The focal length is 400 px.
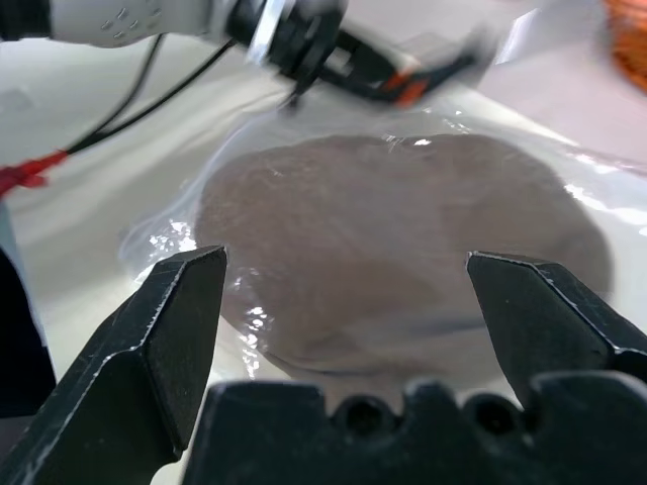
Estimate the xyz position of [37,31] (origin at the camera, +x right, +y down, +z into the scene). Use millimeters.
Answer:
(-148, -111, 208)

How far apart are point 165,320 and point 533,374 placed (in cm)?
6.6

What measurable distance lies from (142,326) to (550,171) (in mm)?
256

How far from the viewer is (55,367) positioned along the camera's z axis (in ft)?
0.70

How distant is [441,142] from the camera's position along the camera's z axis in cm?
26.7

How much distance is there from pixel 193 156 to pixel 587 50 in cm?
38.0

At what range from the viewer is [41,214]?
0.29 m

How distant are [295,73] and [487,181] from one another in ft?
0.43

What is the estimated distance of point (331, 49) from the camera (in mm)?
225

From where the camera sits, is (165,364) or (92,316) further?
(92,316)

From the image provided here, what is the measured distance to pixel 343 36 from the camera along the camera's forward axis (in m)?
0.23

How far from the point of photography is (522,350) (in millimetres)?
78

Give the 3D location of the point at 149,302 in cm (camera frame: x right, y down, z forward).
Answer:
(-2.8, 1.0, 6.5)

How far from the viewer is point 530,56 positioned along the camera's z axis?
0.38 metres

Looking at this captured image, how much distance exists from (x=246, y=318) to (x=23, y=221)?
0.677 ft

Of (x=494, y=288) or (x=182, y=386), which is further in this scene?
(x=494, y=288)

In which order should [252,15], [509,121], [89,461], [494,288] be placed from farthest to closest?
[509,121] → [252,15] → [494,288] → [89,461]

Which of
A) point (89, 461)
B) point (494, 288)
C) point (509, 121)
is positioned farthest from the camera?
point (509, 121)

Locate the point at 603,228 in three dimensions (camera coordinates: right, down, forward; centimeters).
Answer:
(16.1, -0.8, 22.4)

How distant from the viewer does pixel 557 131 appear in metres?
0.30

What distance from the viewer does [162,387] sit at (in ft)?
0.20

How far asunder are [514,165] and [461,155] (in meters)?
0.03

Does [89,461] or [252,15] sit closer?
[89,461]
